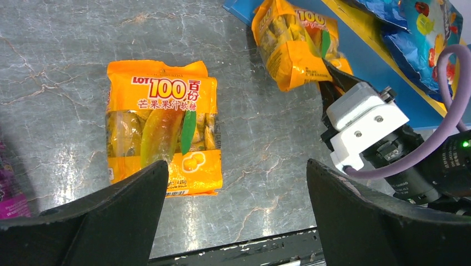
For this image, determine the depth of the purple bag near (14, 202). Use centimetres.
Measured from the camera, the purple bag near (14, 202) is 22.7 centimeters away.
Can you confirm the purple bag near (14, 202) lies to the right of the end effector? Reply YES or NO.
NO
